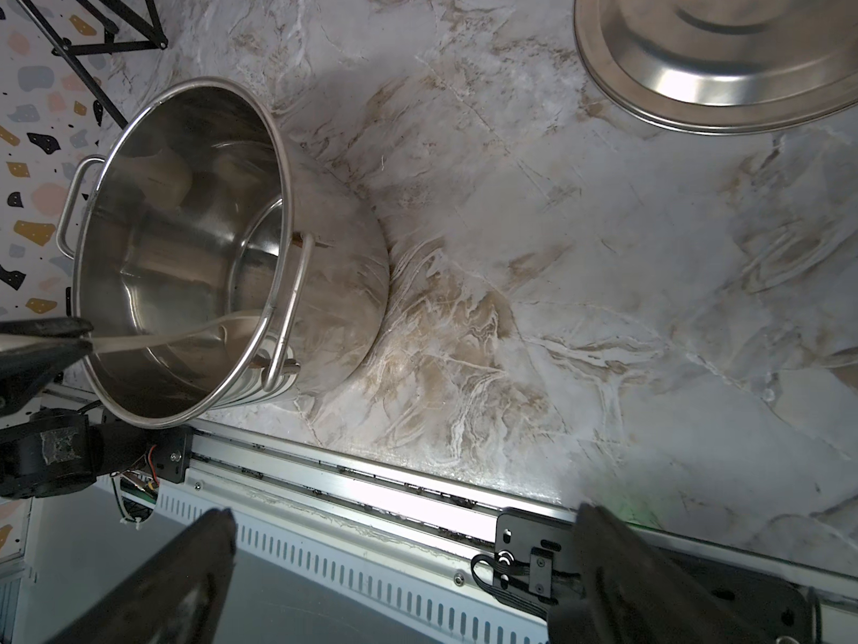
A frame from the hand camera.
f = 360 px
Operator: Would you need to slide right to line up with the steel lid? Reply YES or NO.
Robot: YES
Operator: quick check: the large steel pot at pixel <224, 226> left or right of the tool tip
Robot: Left
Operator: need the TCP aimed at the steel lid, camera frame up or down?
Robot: Up
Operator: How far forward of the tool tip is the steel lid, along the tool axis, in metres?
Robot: Around 0.273 m
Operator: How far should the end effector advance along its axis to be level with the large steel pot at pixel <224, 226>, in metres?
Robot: Around 0.380 m
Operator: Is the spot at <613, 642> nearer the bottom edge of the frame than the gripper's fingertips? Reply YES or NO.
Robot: YES
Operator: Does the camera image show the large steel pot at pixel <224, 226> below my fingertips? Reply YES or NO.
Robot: NO
